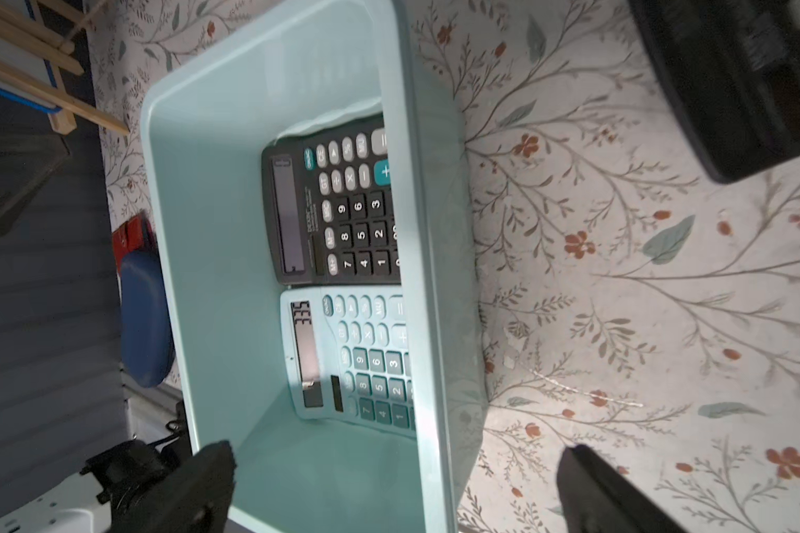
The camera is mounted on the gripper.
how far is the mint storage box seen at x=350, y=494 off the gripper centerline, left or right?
left 0.036 m
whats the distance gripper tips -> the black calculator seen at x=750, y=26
~0.248 m
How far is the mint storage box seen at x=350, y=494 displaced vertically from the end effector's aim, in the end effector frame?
down 0.159 m
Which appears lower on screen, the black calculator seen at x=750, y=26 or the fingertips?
the fingertips
